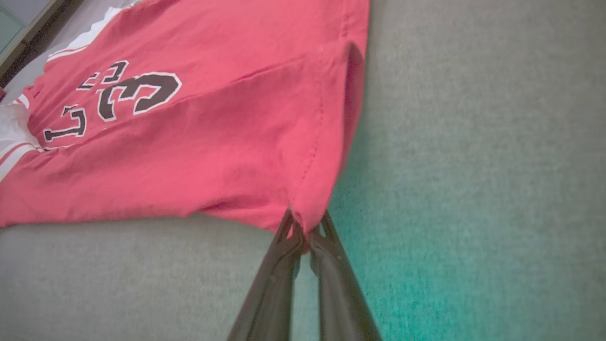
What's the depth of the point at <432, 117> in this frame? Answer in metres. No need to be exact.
The depth is 0.12 m.
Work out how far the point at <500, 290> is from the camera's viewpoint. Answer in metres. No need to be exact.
Roughly 0.09 m.
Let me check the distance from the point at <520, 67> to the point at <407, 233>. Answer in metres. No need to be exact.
Somewhere around 0.10 m.
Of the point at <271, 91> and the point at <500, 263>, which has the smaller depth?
The point at <500, 263>.
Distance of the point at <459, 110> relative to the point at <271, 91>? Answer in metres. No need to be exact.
Around 0.11 m.
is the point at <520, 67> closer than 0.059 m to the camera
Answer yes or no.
No.
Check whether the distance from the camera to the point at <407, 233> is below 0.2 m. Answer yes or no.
Yes.
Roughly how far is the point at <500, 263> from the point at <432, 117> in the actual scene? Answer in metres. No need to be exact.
Looks like 0.07 m.
